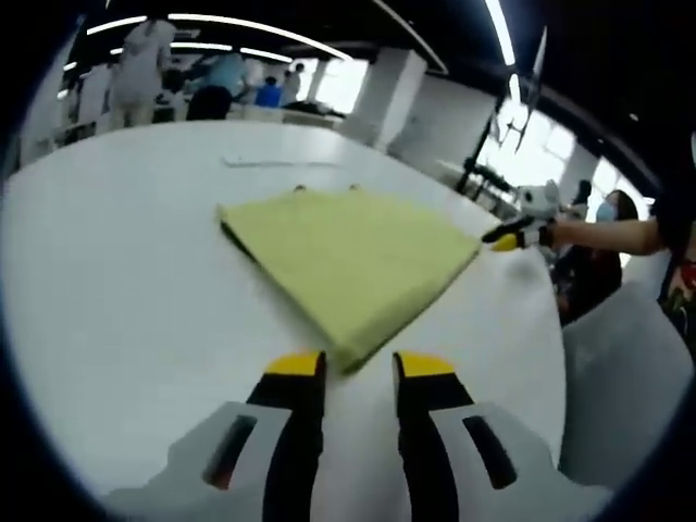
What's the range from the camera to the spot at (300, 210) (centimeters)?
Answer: 25.4 cm
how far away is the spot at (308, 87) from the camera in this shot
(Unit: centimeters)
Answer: 457.0 cm
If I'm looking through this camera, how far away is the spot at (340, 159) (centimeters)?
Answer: 57.3 cm
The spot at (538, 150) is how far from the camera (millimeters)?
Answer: 2841 mm
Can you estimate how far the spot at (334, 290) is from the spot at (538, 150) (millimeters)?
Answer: 4622 mm
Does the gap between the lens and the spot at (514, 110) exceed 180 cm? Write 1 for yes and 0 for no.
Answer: 1
